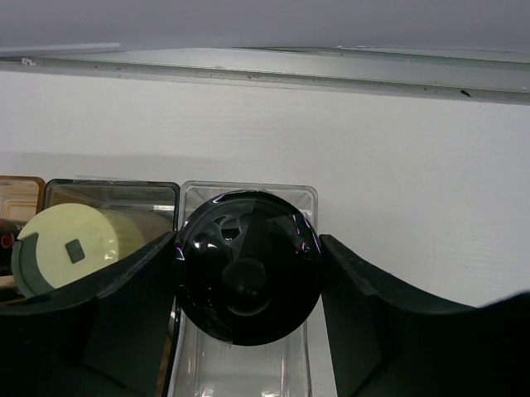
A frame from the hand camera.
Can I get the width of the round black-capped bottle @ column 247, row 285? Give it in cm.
About 5.7 cm.
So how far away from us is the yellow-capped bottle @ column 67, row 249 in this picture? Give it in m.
About 0.139 m.
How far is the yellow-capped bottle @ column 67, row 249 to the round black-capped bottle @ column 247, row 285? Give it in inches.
About 3.2 in.
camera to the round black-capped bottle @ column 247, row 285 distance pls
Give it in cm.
About 11.9 cm.
